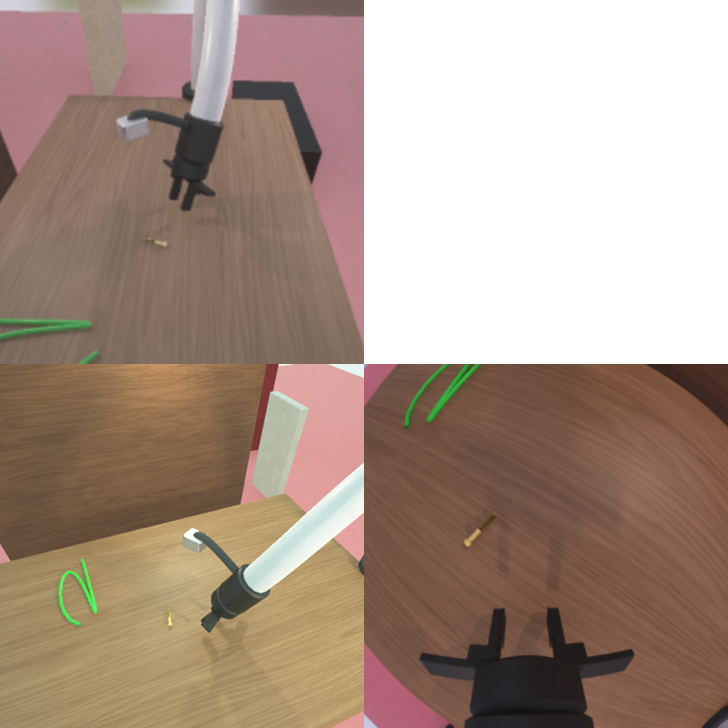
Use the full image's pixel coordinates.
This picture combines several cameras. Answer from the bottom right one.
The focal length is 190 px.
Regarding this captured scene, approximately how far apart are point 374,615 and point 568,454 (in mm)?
301

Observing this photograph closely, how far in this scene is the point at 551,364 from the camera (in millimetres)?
151

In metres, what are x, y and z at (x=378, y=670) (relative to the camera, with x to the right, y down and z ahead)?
(-1.814, 1.394, 1.227)

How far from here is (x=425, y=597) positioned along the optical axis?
165mm

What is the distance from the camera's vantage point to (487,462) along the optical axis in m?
0.16

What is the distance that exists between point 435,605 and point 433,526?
0.08 metres

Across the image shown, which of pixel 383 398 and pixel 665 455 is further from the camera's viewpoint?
pixel 383 398

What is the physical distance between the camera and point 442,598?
0.16 metres

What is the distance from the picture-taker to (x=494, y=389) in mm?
156

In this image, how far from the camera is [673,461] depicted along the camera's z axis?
0.479ft

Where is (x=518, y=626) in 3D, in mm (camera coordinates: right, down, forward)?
(-23, 71, 159)

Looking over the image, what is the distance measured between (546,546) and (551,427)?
10.9cm

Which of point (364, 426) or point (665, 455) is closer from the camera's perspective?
point (665, 455)

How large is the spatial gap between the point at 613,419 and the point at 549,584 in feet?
0.54

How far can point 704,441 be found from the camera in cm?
14.2

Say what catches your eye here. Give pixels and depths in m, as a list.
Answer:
- bolt (479,530): 0.153 m

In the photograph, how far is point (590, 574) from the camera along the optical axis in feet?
0.51
